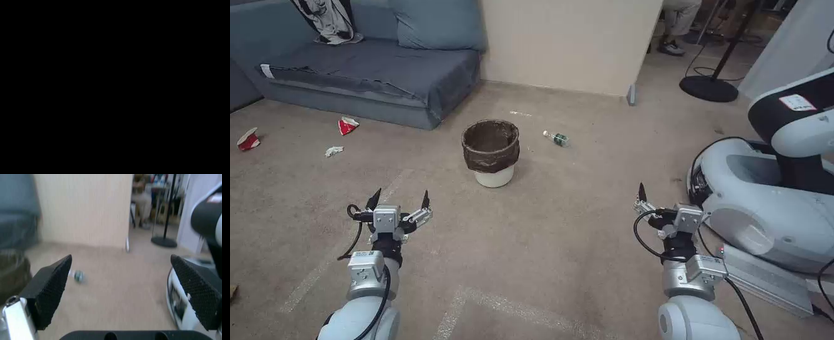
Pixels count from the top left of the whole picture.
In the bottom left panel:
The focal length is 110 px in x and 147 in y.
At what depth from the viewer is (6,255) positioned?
2.023ft

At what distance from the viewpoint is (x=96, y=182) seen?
4.321 feet

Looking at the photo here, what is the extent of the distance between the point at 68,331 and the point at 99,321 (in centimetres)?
16.7

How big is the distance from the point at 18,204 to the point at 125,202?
4.127ft

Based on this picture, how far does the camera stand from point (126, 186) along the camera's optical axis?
1315 mm

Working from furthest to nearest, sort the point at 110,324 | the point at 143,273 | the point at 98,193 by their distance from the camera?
the point at 98,193 > the point at 143,273 > the point at 110,324

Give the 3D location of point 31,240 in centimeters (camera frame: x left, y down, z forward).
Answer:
(99.2, -15.6, 139.0)

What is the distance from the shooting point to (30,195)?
1.321 meters

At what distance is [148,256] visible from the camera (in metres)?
1.389

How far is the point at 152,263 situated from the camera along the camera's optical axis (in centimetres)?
124.5

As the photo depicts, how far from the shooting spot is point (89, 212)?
56.89 inches

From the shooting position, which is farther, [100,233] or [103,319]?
[100,233]

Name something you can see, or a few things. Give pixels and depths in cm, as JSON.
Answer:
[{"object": "green label", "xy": [77, 275], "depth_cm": 88.6}]

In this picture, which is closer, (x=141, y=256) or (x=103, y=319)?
(x=103, y=319)

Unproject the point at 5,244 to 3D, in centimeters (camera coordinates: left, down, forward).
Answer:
(99.8, -8.9, 105.5)

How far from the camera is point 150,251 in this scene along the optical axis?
4.989 ft

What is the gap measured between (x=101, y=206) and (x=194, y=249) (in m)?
1.315

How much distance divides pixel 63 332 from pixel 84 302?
0.640 feet
